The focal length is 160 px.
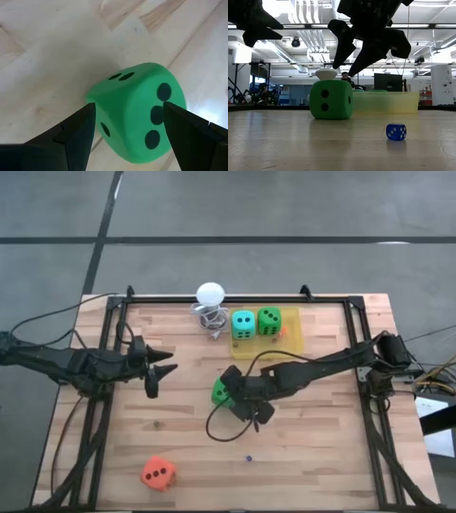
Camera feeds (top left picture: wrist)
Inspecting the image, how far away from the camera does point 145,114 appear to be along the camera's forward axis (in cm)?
13.5

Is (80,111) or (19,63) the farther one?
(19,63)

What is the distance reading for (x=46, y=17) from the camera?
0.17m

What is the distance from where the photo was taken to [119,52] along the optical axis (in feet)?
0.70

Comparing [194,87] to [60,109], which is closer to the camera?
[60,109]

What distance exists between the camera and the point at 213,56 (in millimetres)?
304

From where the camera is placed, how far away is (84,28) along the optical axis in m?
0.19

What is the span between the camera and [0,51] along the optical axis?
0.517 feet

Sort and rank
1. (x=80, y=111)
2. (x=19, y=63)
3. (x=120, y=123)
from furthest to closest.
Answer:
1. (x=19, y=63)
2. (x=120, y=123)
3. (x=80, y=111)

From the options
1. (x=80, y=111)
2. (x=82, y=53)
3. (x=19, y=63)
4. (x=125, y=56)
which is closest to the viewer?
(x=80, y=111)

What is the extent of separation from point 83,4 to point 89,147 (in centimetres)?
16.7

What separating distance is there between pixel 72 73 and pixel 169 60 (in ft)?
0.50

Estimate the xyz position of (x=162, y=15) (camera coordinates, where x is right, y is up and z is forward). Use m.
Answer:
(0.075, 0.108, 0.245)

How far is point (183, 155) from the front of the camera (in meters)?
0.08

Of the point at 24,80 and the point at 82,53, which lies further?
the point at 82,53

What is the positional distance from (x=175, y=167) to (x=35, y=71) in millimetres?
260

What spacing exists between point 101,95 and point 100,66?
0.204 ft

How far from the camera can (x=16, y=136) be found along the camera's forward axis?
0.17 metres

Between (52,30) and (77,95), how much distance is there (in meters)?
0.08

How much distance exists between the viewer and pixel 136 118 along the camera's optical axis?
0.13 meters

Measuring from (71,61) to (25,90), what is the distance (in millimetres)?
57

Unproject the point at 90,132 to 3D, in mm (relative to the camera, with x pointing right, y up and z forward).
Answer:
(-13, -26, 91)

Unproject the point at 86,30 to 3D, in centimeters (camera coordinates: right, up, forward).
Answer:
(-3.2, 6.6, 19.4)
